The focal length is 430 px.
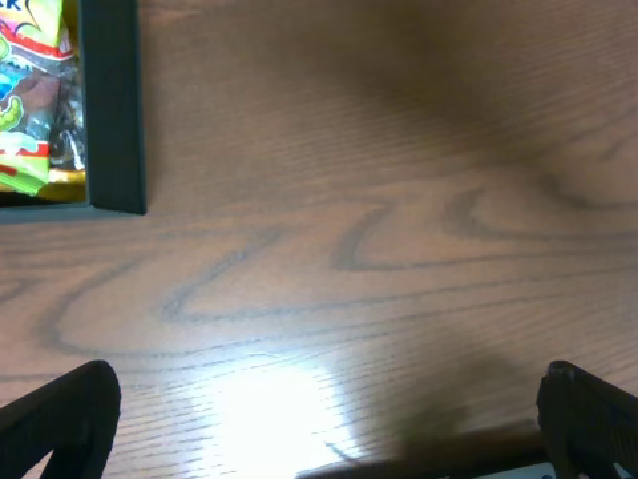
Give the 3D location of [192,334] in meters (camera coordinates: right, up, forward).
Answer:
(-0.098, -0.073, 0.334)

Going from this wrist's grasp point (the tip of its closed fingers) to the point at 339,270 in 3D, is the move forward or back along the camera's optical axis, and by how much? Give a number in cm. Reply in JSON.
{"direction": "forward", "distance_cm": 24.1}

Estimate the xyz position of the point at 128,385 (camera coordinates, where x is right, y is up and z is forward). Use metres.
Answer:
(-0.146, -0.112, 0.333)

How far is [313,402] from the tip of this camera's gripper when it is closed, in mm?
256

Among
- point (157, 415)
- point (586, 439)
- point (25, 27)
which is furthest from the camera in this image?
point (157, 415)

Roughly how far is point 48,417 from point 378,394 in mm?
291

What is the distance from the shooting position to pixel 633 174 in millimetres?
338

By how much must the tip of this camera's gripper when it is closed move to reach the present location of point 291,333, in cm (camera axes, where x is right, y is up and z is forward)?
(-2.2, -3.8, 24.0)

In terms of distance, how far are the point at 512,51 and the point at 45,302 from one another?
416mm

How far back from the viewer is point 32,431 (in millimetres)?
70

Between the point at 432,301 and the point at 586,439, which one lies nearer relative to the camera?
the point at 586,439

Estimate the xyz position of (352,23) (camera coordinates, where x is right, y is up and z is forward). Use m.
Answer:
(0.027, 0.171, 0.339)

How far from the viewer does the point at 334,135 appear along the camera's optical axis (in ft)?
1.107

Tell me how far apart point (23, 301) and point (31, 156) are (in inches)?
5.29

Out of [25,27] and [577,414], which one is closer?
[577,414]

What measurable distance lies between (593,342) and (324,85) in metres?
0.294

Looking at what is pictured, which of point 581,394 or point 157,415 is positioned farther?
point 157,415

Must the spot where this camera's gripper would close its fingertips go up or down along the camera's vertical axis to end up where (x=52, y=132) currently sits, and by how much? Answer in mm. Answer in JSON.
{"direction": "up", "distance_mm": 102}

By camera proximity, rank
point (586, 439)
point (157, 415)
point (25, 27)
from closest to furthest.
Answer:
1. point (586, 439)
2. point (25, 27)
3. point (157, 415)

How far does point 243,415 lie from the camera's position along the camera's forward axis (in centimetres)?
33.4

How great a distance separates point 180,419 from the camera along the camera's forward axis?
1.093 ft

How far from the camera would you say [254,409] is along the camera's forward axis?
334 millimetres

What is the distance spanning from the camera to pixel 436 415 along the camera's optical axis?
33.5 centimetres

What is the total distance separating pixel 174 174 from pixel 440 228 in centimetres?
21.1

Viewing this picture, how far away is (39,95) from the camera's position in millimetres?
261

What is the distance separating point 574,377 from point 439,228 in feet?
0.856

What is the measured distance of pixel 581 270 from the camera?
1.106ft
